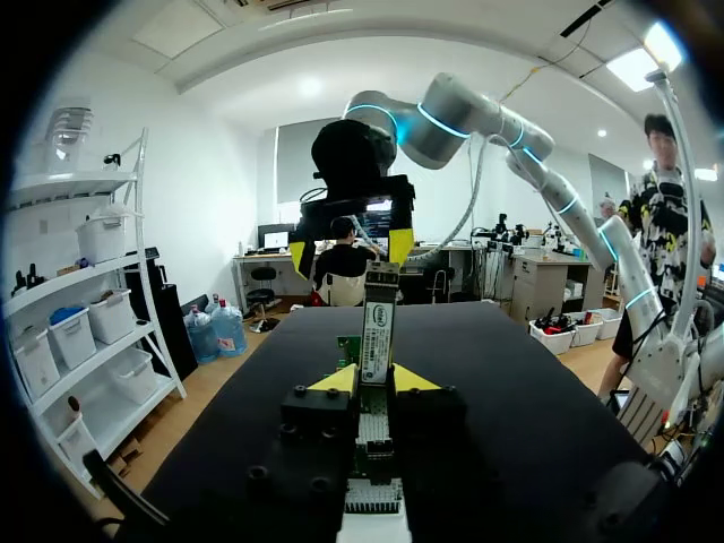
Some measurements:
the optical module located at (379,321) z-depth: 127 mm
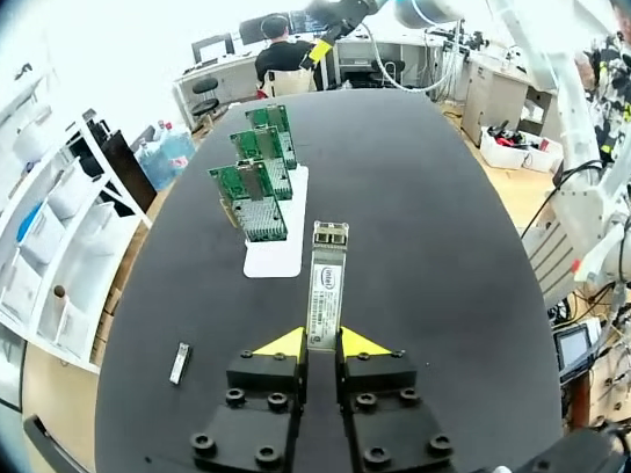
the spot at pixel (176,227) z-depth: 408 mm
